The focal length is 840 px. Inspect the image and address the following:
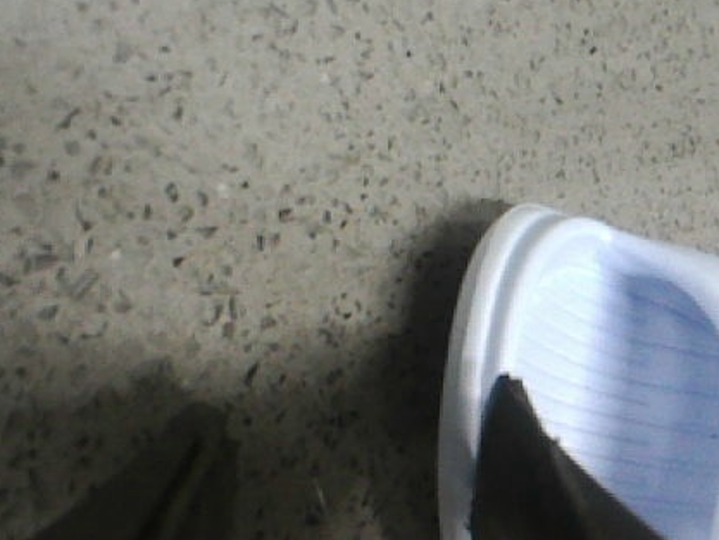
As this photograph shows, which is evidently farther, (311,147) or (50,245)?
(311,147)

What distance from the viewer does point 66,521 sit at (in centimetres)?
8.5

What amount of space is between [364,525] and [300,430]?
2.1 centimetres

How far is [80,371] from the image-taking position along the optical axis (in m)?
0.12

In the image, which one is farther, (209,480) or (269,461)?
(269,461)

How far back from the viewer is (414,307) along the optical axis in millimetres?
158

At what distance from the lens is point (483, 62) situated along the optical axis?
0.580ft

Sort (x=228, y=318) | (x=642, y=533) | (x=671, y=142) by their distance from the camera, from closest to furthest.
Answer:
(x=642, y=533)
(x=228, y=318)
(x=671, y=142)

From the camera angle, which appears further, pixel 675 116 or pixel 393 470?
pixel 675 116

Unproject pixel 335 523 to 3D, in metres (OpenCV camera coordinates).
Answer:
(-0.004, 0.043, 0.142)

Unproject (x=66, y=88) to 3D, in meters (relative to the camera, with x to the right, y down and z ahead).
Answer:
(-0.042, -0.026, 0.124)

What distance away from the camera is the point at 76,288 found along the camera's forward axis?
121mm

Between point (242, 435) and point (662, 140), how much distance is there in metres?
0.14

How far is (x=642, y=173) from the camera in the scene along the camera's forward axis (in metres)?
0.20

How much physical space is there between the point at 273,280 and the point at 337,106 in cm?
3.5

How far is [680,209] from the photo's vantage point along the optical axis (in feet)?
0.70

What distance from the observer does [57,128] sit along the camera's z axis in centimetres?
12.3

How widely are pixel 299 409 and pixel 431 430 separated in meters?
0.03

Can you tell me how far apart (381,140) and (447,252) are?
1.00 inches

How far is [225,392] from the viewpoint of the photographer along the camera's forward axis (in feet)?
0.44

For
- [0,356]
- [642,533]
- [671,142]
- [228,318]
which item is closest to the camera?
[642,533]

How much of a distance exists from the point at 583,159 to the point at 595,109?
14 millimetres

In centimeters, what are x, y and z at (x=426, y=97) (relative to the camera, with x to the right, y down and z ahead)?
(1.3, -3.4, 16.6)
